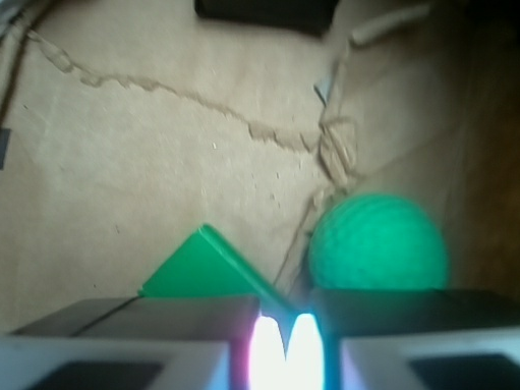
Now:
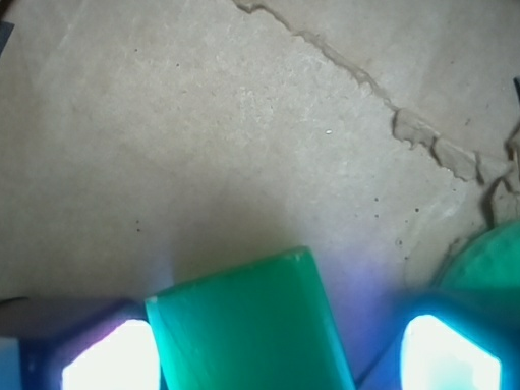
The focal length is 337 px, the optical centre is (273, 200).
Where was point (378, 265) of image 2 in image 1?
[264, 212]
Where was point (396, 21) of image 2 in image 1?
[236, 74]
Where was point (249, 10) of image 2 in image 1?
[151, 89]
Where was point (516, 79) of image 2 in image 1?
[315, 86]
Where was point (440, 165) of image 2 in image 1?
[283, 146]
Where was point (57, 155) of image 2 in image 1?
[58, 199]
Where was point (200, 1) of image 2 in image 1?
[121, 90]
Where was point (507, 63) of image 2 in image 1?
[307, 79]
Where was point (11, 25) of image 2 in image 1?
[9, 130]
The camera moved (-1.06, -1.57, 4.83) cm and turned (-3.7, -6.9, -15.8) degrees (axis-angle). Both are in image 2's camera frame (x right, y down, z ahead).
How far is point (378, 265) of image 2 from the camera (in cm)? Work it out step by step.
In image 1: (264, 212)
Lens distortion: small
With the camera's turn undone = (264, 212) rotated by (3.7, 6.9, 15.8) degrees = (304, 193)
Disparity in x = 304 - 378 = -74 px
Pixels from centre = 304 - 273 = 31 px
Depth = (focal length · move right - pixels from centre · move ahead) / disparity = (337 · (-1.06) - 31 · 4.83) / (-74) = (-357.22 - 149.73) / (-74) = -506.95 / (-74) = 6.9 cm
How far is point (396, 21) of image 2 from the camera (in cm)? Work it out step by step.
In image 1: (236, 74)
Lens distortion: too large to triangulate
Depth ≈ 6.7 cm
